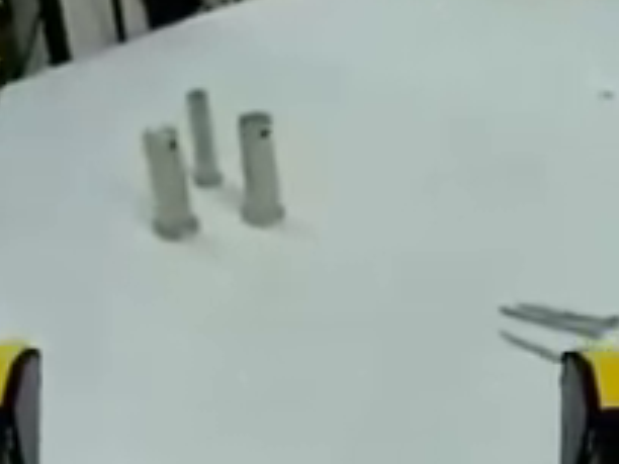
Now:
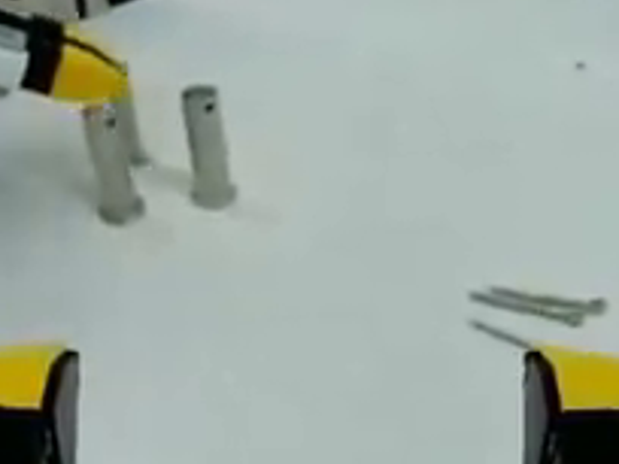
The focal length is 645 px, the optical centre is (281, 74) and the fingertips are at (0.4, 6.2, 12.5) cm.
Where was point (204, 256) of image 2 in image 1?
[253, 270]
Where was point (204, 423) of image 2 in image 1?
[253, 421]
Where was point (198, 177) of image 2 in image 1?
[250, 197]
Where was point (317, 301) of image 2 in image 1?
[358, 313]
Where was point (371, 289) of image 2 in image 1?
[409, 303]
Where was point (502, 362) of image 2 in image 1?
[530, 370]
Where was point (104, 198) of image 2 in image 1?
[160, 215]
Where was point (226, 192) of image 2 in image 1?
[274, 211]
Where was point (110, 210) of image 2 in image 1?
[165, 226]
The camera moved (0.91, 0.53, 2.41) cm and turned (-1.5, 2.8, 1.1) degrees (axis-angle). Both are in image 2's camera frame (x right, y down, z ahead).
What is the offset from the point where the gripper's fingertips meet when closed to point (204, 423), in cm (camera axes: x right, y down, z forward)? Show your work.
Match in image 1: (253, 421)
Lens distortion: too large to triangulate
Depth by eye ~ 21.3 cm
Right of the camera ~ -2.8 cm
Down from the camera ~ 13.0 cm
From the fingertips = (right, down, depth) - fingertips = (-2.8, 13.0, 21.3) - (0.4, 6.2, 12.5) = (-3.2, 6.8, 8.8) cm
Would closing now pinch that exact spot? no
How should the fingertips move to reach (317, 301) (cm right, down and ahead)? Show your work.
Match in image 1: (358, 313)
Lens distortion: too large to triangulate
Depth by eye ~ 27.3 cm
Right of the camera ~ 1.6 cm
Down from the camera ~ 10.1 cm
From the fingertips = (right, down, depth) - fingertips = (1.6, 10.1, 27.3) - (0.4, 6.2, 12.5) = (1.2, 3.9, 14.8) cm
Would closing now pinch that exact spot? no
